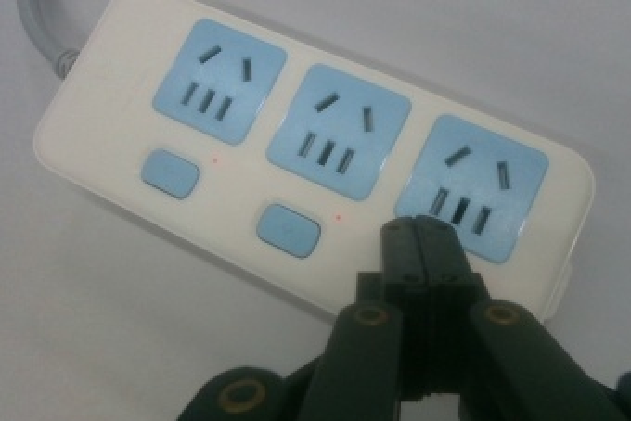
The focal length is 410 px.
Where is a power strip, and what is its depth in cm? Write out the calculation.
Position in the image: (303, 167)
Opposite edges: (68, 77), (566, 276)
Apparent size = sqrt((566 - 68)**2 + (276 - 77)**2) = 536 px
Actual size ~ 16.4 cm
Distance from the camera = focal length * actual size / apparent size = 410 * 16.4 / 536 = 12.5 cm
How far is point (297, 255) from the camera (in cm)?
11.3
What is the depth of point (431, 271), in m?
0.078
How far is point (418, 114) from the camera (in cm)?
11.6
